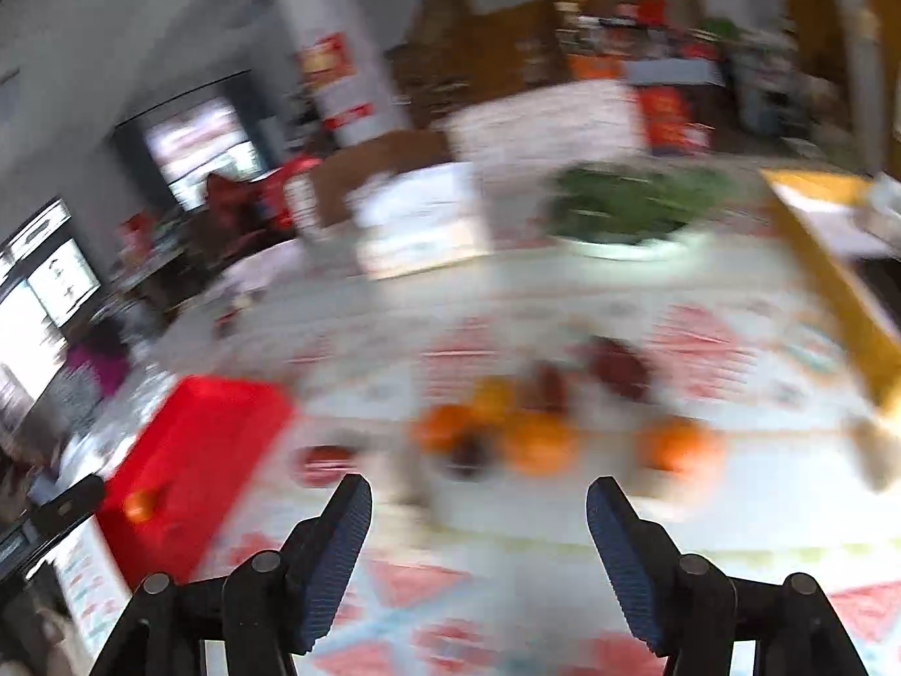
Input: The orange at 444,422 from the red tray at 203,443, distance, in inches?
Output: About 11.5 in, straight-line.
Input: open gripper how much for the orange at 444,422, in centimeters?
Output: I'd estimate 3.5 cm.
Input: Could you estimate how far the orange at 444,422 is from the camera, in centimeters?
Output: Close to 23.4 cm.
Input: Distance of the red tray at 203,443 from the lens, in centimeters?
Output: About 34.8 cm.
